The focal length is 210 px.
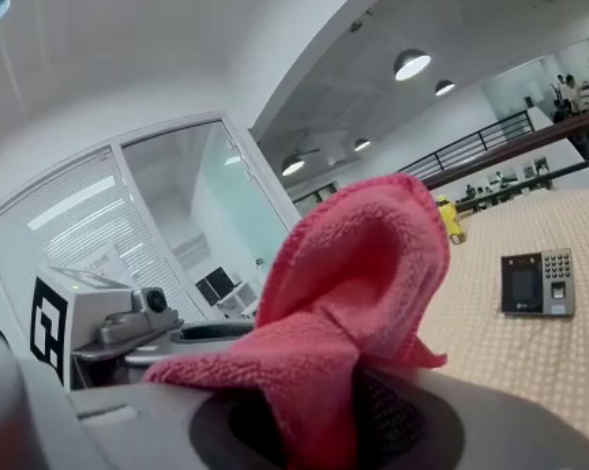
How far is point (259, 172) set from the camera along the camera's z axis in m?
2.036

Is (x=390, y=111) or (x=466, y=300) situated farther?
(x=390, y=111)

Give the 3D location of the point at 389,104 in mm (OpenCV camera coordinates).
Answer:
(2709, -4054, 5282)

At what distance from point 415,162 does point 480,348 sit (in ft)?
25.178

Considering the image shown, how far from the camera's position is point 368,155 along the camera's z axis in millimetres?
7623

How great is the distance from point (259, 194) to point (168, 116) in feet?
3.808

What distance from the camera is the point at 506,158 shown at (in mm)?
747

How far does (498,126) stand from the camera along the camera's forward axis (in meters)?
4.136

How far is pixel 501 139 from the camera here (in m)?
4.227

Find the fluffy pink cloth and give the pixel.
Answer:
[345,300]

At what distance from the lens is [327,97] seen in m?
4.761

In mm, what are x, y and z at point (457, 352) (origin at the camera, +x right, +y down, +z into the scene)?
(380, 281, 349)

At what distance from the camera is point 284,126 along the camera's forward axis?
5.179 meters

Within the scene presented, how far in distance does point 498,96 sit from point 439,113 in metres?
2.041

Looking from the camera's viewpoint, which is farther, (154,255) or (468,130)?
(468,130)

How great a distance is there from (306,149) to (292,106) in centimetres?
118.0

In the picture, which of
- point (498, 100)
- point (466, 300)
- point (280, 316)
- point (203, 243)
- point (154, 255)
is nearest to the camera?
point (280, 316)

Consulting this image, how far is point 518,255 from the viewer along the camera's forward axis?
0.309 meters
